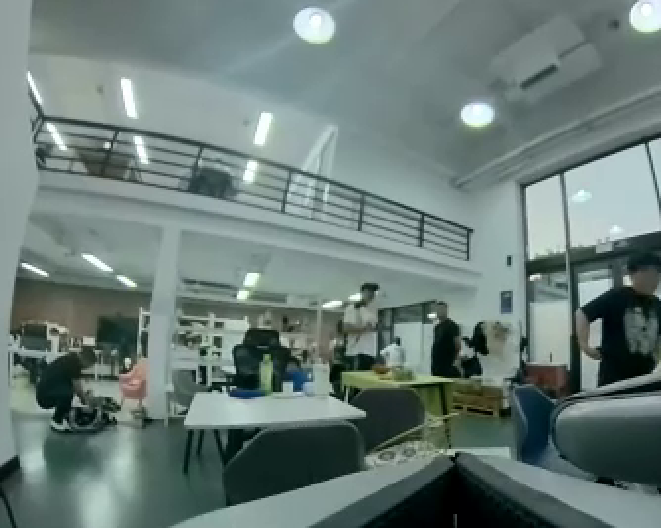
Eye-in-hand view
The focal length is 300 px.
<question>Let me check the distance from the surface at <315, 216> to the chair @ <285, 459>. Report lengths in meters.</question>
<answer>Looks like 4.647 meters.</answer>
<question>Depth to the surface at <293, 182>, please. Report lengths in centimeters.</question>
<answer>It's roughly 488.0 centimeters from the lens.</answer>
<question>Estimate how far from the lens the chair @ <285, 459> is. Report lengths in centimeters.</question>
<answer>It's about 76.6 centimeters away.</answer>
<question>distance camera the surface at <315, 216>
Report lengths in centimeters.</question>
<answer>522.1 centimeters.</answer>
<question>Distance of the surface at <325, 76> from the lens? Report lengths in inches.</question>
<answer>Somewhere near 195.5 inches.</answer>
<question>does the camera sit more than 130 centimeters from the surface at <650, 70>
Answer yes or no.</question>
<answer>Yes.</answer>
